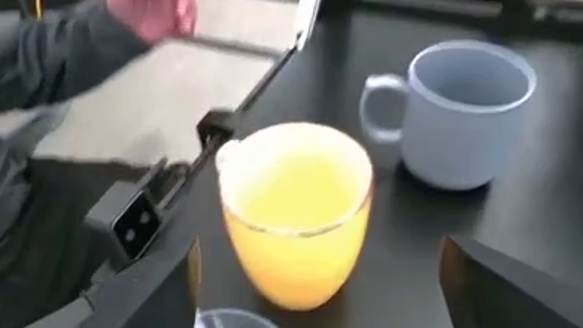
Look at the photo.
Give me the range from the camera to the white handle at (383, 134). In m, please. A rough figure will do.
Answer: Close to 0.40 m.
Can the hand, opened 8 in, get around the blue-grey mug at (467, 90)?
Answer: Yes.
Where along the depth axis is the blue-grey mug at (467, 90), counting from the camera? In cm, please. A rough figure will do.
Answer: Looks like 38 cm.
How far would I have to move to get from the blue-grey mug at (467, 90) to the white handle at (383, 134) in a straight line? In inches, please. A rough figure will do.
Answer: roughly 3 in
